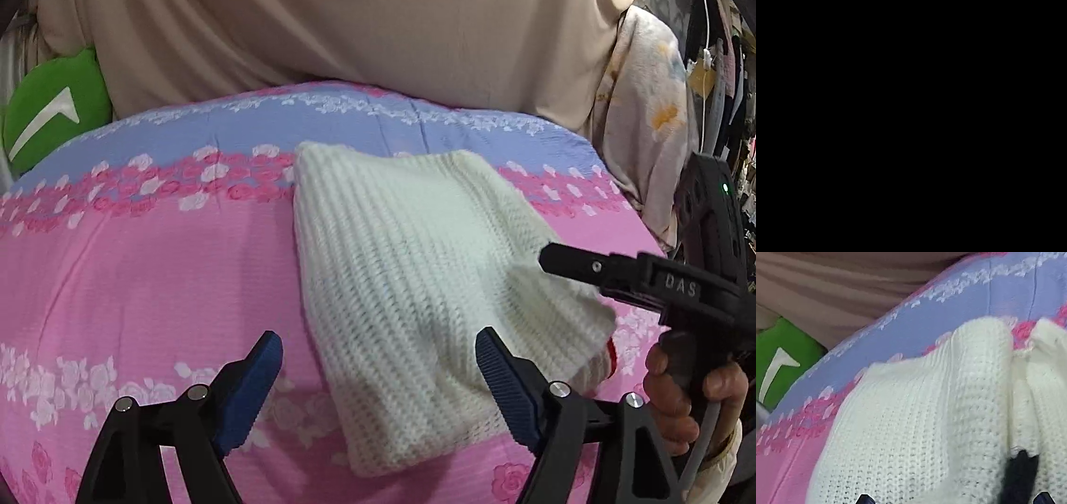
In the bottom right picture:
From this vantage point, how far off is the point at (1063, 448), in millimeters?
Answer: About 133 mm.
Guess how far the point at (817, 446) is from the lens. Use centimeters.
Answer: About 43.7 cm.
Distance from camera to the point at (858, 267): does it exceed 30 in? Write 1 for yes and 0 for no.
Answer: 0
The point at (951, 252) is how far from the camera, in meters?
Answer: About 0.522 m.
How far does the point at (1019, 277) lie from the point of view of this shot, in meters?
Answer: About 0.365 m.
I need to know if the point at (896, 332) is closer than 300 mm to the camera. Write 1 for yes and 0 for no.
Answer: 0
